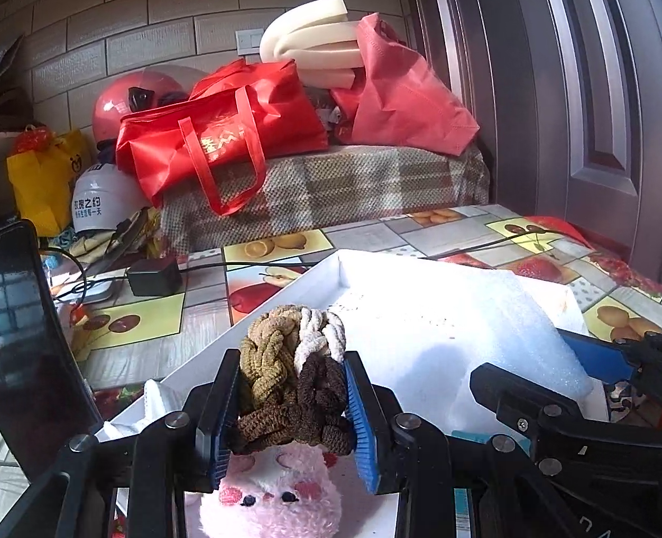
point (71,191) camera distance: 56 centimeters.
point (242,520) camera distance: 10 centimeters.
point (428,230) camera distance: 50 centimeters.
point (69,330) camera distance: 26 centimeters.
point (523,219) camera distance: 53 centimeters.
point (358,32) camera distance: 56 centimeters.
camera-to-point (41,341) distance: 12 centimeters.
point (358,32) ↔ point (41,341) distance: 73 centimeters.
